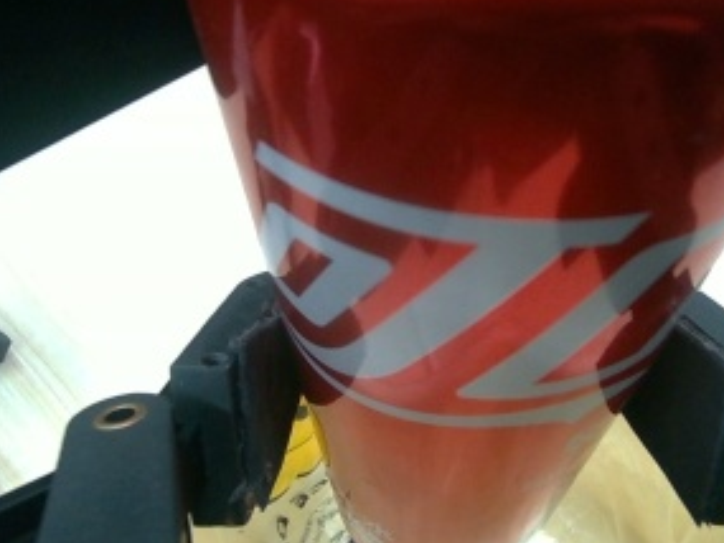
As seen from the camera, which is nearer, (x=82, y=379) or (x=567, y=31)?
(x=567, y=31)

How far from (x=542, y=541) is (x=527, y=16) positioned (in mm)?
273

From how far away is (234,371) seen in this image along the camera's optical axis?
7.1 cm

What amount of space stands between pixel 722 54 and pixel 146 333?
0.36 meters

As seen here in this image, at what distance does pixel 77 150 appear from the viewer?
1.563 feet

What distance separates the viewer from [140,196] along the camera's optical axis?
433 millimetres

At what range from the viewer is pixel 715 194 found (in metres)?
0.04

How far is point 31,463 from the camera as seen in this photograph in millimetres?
309

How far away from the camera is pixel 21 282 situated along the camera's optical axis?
1.282 feet

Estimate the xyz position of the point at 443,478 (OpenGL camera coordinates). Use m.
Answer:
(0.011, -0.029, -0.076)

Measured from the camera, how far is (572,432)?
7.1 centimetres

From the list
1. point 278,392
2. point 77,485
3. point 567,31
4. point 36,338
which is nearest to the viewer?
point 567,31

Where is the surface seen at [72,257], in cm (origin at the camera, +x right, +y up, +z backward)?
(-20.1, 1.0, -40.1)

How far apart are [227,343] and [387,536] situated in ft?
0.16

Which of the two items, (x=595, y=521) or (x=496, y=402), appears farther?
(x=595, y=521)

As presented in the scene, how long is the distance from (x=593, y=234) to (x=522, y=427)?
3.1 cm

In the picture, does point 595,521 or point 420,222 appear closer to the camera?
point 420,222

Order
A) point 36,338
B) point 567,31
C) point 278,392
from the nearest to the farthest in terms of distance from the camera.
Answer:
point 567,31 → point 278,392 → point 36,338

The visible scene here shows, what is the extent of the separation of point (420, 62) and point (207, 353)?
0.164ft

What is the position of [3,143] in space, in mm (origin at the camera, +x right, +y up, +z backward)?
(-399, 144, -644)

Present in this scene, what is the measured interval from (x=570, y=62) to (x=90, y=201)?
45.9 centimetres

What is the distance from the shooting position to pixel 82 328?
1.185 feet

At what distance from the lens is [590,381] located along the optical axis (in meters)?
0.06
